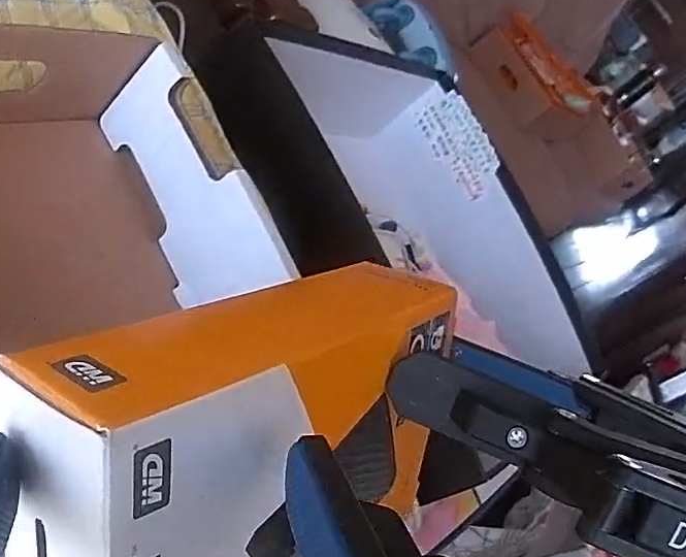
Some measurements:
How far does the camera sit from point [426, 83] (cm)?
62.4 centimetres
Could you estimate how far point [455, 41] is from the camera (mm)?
1452 millimetres
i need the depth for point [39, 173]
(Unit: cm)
26.5 centimetres
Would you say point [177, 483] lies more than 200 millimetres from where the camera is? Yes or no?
no
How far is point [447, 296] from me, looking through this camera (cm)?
19.9 centimetres
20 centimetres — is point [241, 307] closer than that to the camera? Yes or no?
yes
